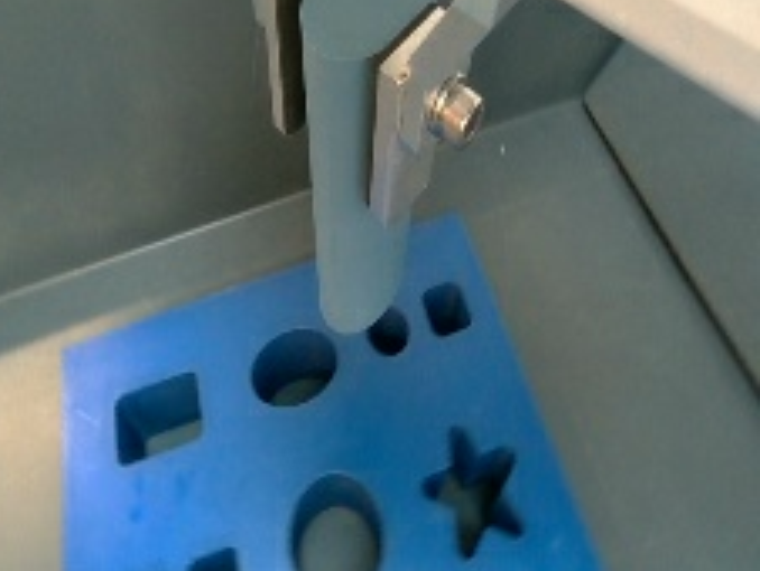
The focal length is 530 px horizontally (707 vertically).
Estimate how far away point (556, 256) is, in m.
0.346
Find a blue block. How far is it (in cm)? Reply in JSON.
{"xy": [210, 441], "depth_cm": 25.5}
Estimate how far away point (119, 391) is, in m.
0.267
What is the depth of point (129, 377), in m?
0.270
